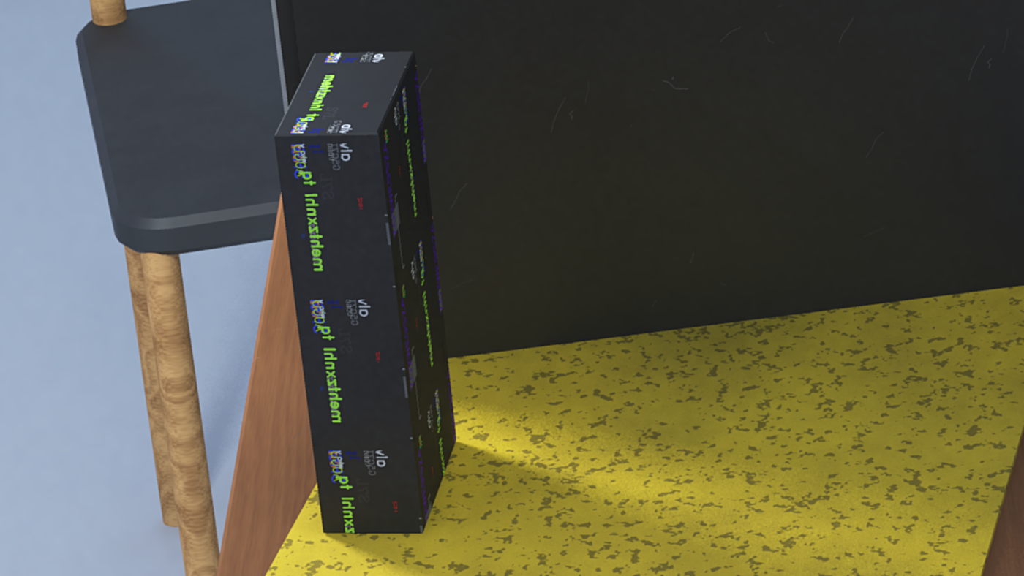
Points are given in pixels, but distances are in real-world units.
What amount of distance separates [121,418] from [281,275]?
1955 millimetres

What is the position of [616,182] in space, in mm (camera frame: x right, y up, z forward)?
(45, 46, 1972)

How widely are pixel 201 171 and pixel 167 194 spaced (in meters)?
0.04

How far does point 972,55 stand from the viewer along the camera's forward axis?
1.96 m

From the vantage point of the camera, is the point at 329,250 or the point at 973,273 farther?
the point at 973,273

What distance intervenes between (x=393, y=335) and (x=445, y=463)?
103mm

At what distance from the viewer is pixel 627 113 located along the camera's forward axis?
6.425 ft

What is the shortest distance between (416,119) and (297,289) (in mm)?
90

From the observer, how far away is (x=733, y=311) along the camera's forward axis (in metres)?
2.00

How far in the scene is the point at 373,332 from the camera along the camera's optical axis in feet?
5.98

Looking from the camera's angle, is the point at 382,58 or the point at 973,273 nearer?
the point at 382,58

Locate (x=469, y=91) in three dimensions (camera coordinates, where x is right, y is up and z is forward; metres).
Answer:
(-0.018, 0.084, 1.946)

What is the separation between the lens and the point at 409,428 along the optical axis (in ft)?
6.03

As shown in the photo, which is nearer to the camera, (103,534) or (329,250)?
(329,250)

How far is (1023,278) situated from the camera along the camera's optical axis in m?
2.01

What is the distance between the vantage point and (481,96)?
1.95 m

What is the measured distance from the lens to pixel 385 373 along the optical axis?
1.83 meters
